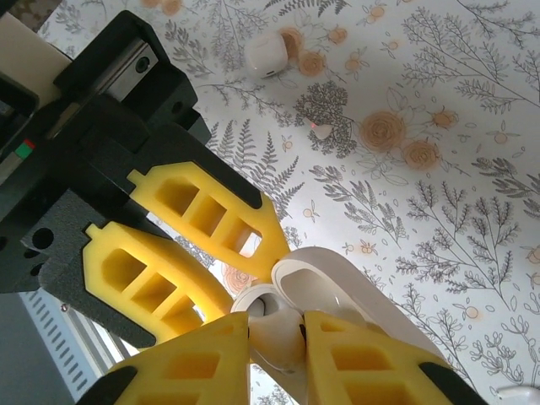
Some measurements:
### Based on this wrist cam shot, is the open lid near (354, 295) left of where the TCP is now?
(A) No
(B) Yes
A

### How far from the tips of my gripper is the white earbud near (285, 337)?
0.6 cm.

